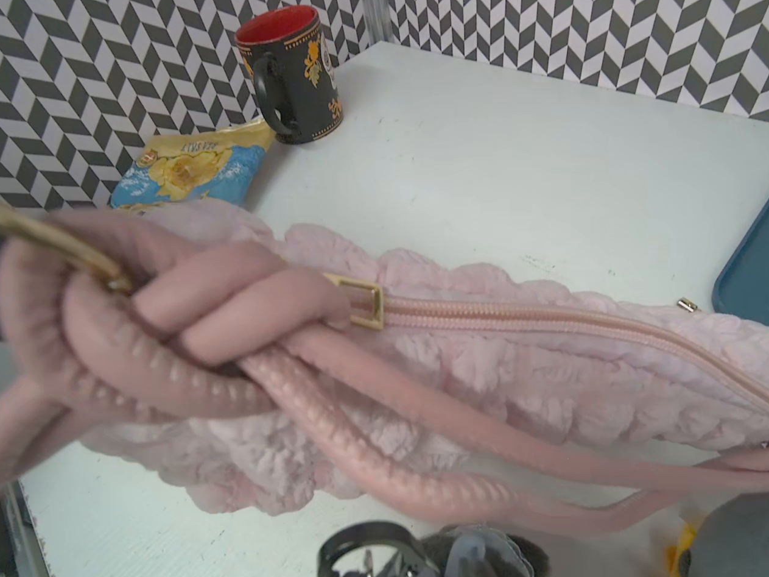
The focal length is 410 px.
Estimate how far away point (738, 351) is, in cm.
14.8
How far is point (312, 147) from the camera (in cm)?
51.6
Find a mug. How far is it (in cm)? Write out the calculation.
Position in the image: (280, 42)
Edge pixels: (253, 87), (332, 63)
Apparent size = √((332 − 253)² + (87 − 63)²) = 83 px
Physical size ≈ 9.6 cm
Distance from the camera = focal length × physical size / apparent size = 410 × 9.6 / 83 = 47.4 cm
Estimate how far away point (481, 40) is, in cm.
56.6
